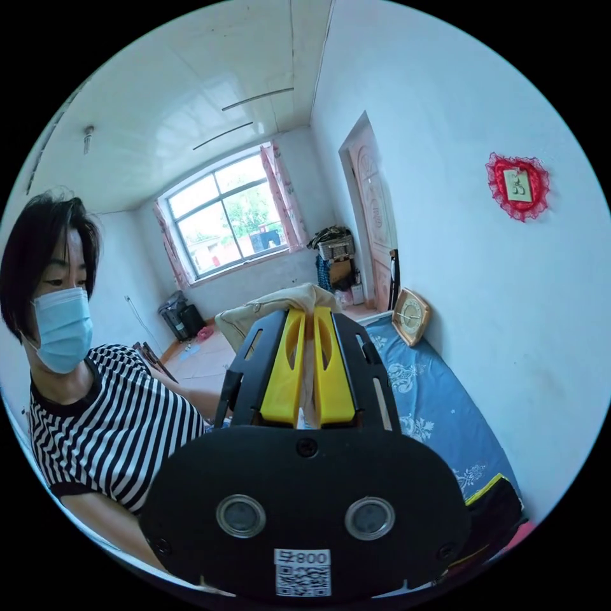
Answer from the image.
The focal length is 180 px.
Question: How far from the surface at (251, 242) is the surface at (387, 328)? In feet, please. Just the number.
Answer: 10.7

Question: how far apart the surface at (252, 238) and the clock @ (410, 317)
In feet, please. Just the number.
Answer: 11.2

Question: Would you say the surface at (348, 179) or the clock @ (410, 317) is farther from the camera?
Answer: surface at (348, 179)

